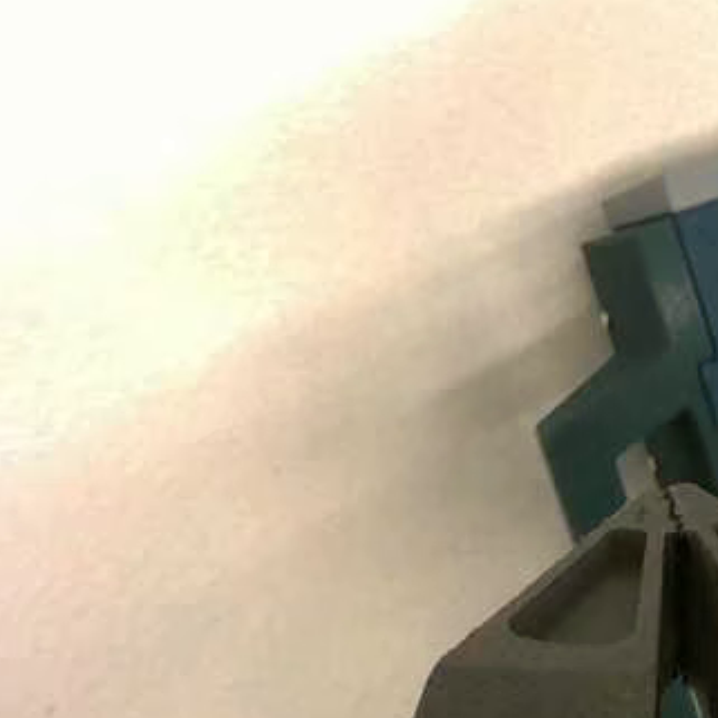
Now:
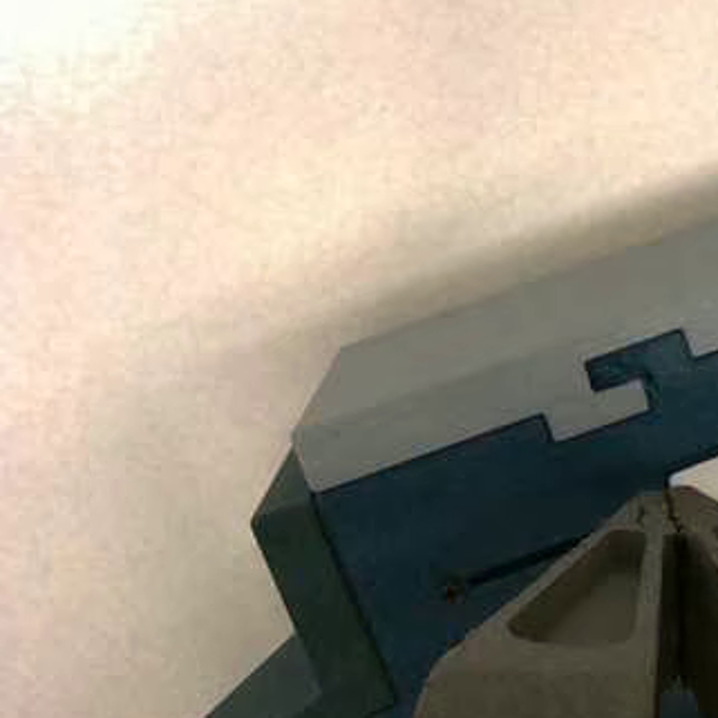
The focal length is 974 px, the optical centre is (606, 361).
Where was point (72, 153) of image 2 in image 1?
[414, 67]
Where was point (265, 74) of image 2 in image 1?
[545, 19]
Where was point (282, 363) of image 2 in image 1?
[548, 221]
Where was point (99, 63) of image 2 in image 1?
[436, 7]
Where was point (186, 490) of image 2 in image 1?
[476, 314]
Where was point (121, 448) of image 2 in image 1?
[433, 280]
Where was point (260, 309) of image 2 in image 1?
[534, 182]
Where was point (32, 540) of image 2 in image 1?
[365, 348]
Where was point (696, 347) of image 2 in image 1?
out of view
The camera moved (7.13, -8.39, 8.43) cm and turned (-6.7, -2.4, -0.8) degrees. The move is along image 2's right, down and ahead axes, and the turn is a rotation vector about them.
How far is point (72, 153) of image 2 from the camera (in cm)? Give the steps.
Match in image 1: (414, 67)
Lens distortion: small
Without the rotation = (414, 67) rotated by (6.7, 2.4, 0.8) degrees = (454, -62)
Disparity in x = 454 − 72 = 382 px
Pixels from centre = 454 − 606 = -152 px
Depth = (focal length × move right − pixels from centre × move ahead) ÷ disparity = (974 × 7.13 − (-152) × 8.43) ÷ 382 = (6944.62 − (-1281.36)) ÷ 382 = 8225.98 ÷ 382 = 21.5 cm
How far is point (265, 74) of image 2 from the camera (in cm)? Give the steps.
Match in image 1: (545, 19)
Lens distortion: small
Without the rotation = (545, 19) rotated by (6.7, 2.4, 0.8) degrees = (590, -115)
Disparity in x = 590 − 265 = 325 px
Pixels from centre = 590 − 606 = -16 px
Depth = (focal length × move right − pixels from centre × move ahead) ÷ disparity = (974 × 7.13 − (-16) × 8.43) ÷ 325 = (6944.62 − (-134.88)) ÷ 325 = 7079.5 ÷ 325 = 21.8 cm
